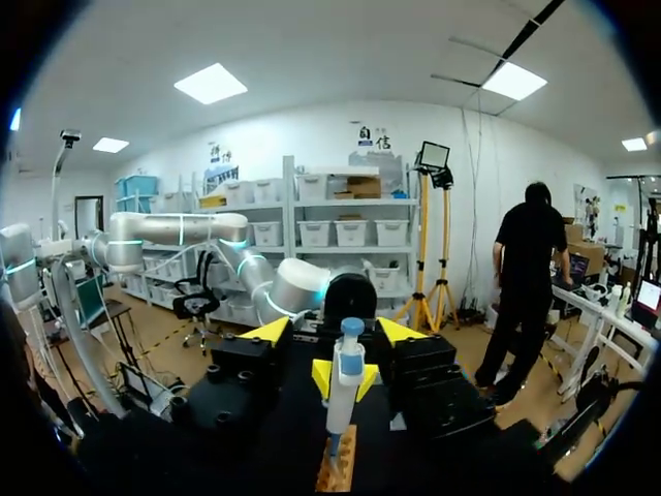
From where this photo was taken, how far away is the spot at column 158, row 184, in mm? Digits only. 2685
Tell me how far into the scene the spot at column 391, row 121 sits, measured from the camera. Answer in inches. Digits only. 86.7
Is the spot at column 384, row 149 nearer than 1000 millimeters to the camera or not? No.
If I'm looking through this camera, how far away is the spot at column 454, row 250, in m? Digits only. 2.269
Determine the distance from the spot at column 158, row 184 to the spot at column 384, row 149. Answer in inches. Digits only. 139.7
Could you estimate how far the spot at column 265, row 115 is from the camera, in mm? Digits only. 2363
